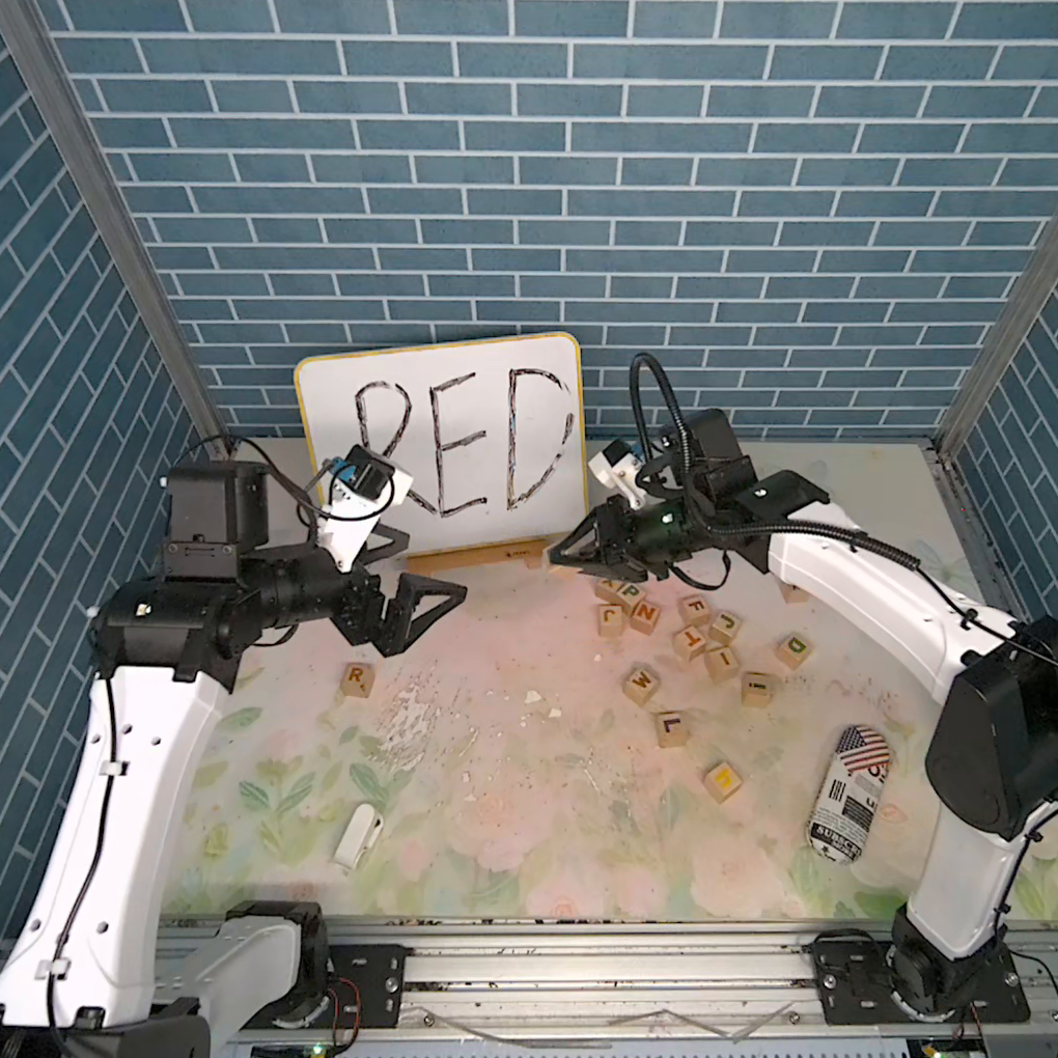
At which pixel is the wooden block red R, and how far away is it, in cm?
(356, 678), 93.8 cm
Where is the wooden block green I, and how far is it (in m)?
(757, 686), 0.938 m
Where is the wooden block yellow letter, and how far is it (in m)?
(721, 781), 0.857 m
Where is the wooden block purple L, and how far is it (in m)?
(672, 728), 0.895 m
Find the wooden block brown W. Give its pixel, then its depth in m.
(641, 680), 0.938 m
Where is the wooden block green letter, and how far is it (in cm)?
(791, 650), 97.0 cm
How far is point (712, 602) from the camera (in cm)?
102.9
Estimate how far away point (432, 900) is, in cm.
81.0
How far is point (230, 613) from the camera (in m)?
0.481
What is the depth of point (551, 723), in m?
0.931
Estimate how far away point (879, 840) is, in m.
0.847
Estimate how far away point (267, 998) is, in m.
0.596
